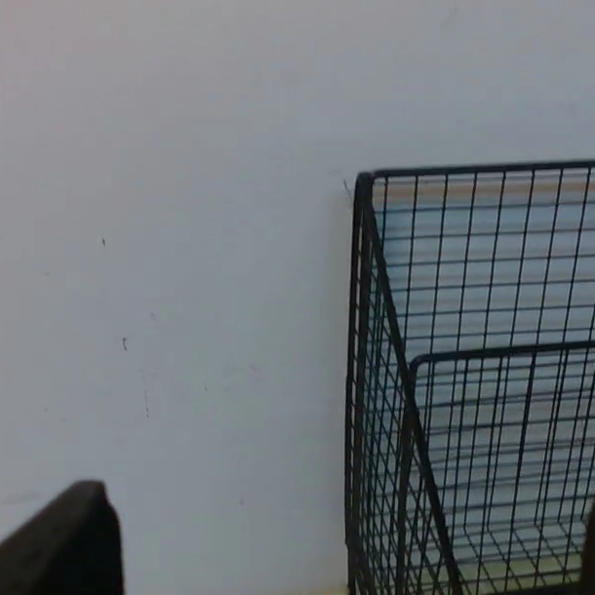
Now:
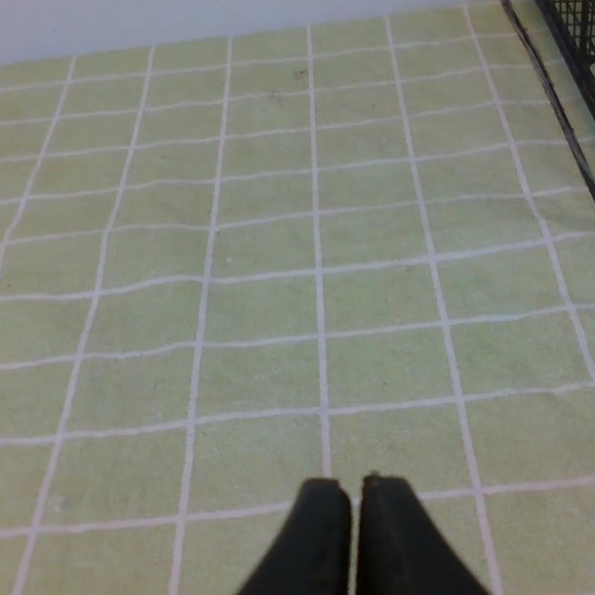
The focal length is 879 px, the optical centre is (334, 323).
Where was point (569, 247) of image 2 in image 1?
out of view
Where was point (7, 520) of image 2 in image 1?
out of view
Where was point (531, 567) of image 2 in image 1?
out of view
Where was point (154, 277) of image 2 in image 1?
out of view
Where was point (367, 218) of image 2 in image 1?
out of view
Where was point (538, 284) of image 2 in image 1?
out of view
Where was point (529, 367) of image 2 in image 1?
out of view
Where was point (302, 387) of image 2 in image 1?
out of view
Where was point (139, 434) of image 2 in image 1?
out of view
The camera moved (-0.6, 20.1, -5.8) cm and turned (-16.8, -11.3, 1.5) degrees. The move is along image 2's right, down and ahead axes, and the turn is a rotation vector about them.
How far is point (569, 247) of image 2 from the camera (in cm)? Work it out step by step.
In image 1: out of view, so can't triangulate
Depth ≈ 37.2 cm
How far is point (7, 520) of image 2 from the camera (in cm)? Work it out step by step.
In image 1: out of view, so can't triangulate
Depth ≈ 29.4 cm
